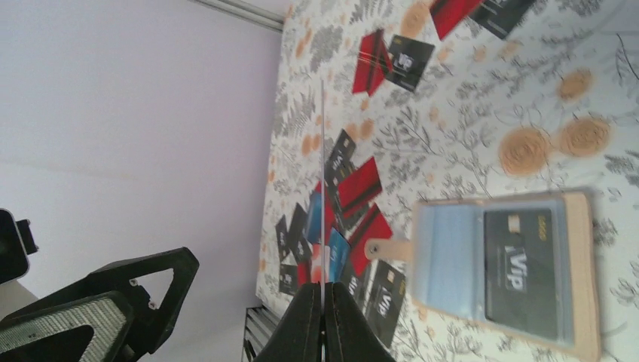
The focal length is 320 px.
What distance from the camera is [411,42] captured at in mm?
382

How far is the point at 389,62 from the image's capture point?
41.6 cm

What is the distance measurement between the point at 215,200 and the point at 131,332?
56.4 centimetres

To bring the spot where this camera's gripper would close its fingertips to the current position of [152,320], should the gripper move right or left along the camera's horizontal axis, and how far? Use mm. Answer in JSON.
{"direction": "left", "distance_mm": 111}

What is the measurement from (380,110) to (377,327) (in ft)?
0.875

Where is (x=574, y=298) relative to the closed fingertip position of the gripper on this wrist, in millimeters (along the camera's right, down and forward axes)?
(165, 41, 116)

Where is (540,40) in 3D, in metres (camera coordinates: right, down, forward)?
(0.172, -0.112, 0.250)

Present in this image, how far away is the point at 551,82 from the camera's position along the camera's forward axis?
0.240 metres

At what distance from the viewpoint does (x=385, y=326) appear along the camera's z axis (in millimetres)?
363

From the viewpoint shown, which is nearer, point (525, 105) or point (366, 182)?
point (525, 105)

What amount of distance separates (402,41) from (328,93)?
0.182 metres

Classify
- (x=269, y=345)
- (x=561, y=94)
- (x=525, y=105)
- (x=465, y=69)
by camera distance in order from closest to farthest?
(x=269, y=345) < (x=561, y=94) < (x=525, y=105) < (x=465, y=69)

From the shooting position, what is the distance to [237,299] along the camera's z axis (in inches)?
30.49

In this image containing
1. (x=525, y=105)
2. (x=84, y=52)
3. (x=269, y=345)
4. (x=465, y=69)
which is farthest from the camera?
(x=84, y=52)

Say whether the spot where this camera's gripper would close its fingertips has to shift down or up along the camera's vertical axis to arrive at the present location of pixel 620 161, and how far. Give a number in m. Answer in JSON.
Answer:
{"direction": "up", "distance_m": 0.048}

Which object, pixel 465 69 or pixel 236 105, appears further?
pixel 236 105

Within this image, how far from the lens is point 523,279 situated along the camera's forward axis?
23.8 cm

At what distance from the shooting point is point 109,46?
66.9 cm

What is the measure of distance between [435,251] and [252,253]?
1.885ft

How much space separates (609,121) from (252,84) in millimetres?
739

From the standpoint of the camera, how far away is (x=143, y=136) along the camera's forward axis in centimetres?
69.3

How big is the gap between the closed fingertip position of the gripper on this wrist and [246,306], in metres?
0.759

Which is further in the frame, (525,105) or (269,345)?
(525,105)

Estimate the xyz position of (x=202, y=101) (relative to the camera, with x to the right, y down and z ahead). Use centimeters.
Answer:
(-27.8, -19.3, 75.5)

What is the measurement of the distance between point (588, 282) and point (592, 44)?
160 mm

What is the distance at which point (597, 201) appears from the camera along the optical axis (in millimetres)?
206

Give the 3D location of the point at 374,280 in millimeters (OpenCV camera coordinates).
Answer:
(64, 116, 390)
